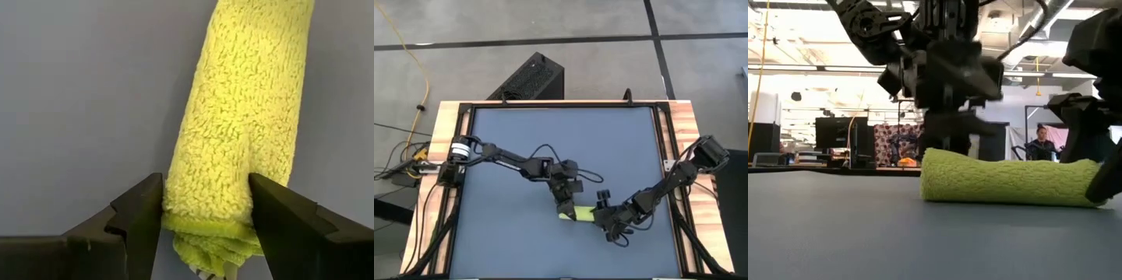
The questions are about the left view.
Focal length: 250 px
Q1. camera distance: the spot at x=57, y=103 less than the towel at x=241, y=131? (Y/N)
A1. N

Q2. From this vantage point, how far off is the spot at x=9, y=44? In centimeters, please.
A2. 14.3

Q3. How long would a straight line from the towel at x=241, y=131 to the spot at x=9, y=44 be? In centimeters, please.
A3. 14.2

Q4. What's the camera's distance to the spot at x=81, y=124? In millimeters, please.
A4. 136

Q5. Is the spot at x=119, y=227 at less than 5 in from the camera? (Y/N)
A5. Y

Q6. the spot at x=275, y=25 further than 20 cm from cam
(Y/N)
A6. N

